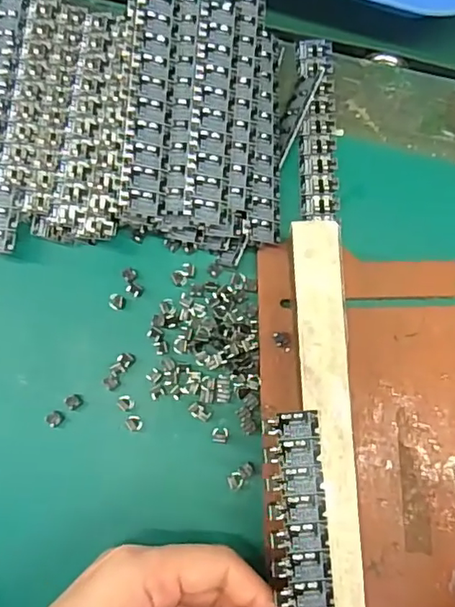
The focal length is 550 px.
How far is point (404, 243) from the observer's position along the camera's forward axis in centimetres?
27.5

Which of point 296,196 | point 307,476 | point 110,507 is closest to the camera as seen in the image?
point 307,476

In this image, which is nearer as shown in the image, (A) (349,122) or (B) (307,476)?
(B) (307,476)

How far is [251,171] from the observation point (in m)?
0.261

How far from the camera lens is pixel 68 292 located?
278 millimetres

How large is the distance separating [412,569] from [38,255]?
0.233m

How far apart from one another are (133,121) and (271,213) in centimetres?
7.3

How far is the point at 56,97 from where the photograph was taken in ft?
0.920

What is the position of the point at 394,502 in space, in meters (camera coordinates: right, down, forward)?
(0.077, 0.092, 0.246)

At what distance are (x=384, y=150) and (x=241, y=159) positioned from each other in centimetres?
8.3

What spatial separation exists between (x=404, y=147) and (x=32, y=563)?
0.893ft

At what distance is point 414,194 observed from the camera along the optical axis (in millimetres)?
283

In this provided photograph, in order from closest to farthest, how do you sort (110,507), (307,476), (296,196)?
(307,476)
(110,507)
(296,196)

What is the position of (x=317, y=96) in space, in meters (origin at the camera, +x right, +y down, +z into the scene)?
(0.048, -0.107, 0.293)

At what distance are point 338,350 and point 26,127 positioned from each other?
0.599 feet

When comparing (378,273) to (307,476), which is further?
(378,273)

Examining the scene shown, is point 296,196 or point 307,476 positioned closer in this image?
point 307,476

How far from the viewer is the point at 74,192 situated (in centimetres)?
26.8

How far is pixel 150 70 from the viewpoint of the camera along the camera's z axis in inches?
10.23

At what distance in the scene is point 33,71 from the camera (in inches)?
11.19

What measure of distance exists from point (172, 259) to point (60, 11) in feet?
0.446

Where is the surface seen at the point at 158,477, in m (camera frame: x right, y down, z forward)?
(-0.032, 0.082, 0.257)

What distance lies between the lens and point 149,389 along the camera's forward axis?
0.263m
